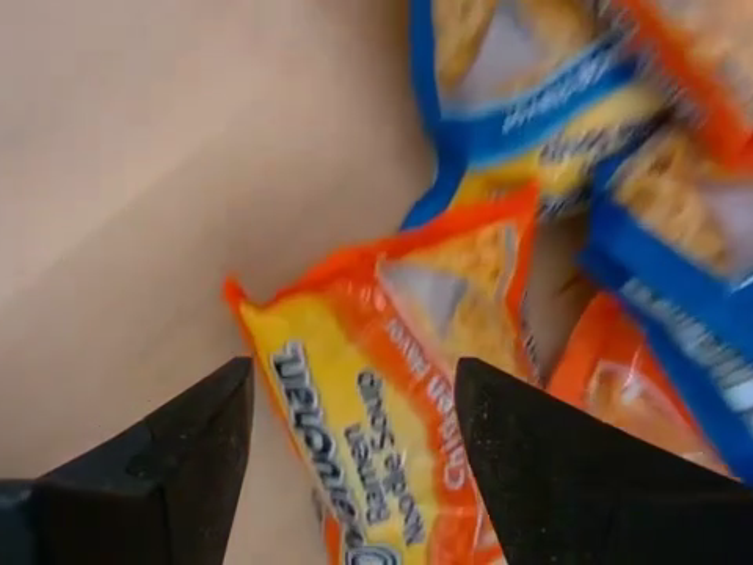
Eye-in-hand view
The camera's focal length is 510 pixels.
1. Tell me the name of whichever is closer to the gripper's fingertips, the orange Maruchan packet seen at column 407, row 305 or the topmost orange packet seen at column 717, row 47.
orange Maruchan packet
2. To end up at the orange Maruchan packet seen at column 407, row 305, should the blue packet seen at column 537, row 102 be nudged left or right?
left
3. To narrow the gap to the blue packet seen at column 537, row 102, which vertical direction should the gripper move in the picture?
up
